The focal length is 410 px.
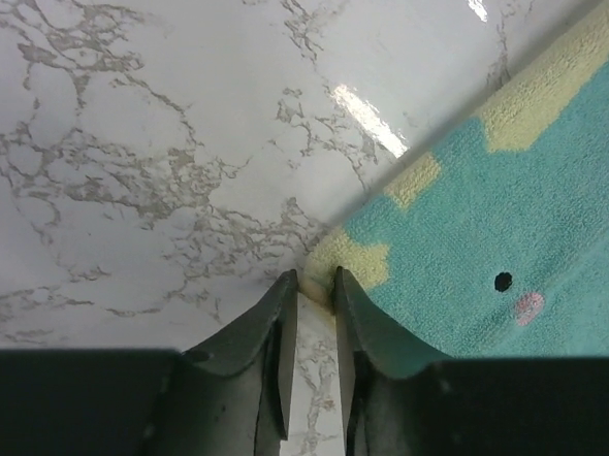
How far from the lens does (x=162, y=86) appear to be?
0.13m

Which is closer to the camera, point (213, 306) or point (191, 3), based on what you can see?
point (191, 3)

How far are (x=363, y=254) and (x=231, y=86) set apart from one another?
0.07 metres

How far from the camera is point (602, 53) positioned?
14.6cm

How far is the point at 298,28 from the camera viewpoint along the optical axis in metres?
0.13

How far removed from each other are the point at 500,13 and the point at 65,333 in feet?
0.63

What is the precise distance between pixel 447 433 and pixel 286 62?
0.13 m

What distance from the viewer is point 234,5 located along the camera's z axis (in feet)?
0.42

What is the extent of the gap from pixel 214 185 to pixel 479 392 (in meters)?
0.12

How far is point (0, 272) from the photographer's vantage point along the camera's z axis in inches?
5.21

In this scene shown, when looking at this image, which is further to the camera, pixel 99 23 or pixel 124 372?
pixel 99 23

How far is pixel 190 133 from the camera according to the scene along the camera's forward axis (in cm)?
13.4

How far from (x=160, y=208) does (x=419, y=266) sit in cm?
9.7

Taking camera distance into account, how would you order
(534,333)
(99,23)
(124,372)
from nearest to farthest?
(124,372) < (99,23) < (534,333)

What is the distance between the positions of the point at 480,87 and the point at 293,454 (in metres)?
0.17

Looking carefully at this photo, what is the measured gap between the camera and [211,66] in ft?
0.43

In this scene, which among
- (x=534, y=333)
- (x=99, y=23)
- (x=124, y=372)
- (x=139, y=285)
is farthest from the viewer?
(x=534, y=333)

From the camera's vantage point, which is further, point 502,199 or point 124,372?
point 502,199

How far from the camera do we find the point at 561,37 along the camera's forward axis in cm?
14.9

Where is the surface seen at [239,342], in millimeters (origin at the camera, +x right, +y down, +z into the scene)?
(-13, 23, 83)

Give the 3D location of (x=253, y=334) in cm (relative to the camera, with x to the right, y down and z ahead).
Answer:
(-1.1, 2.3, 8.7)

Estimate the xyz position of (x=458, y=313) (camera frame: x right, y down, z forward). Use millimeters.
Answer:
(63, 35, 163)

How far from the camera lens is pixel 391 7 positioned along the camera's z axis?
13.8cm
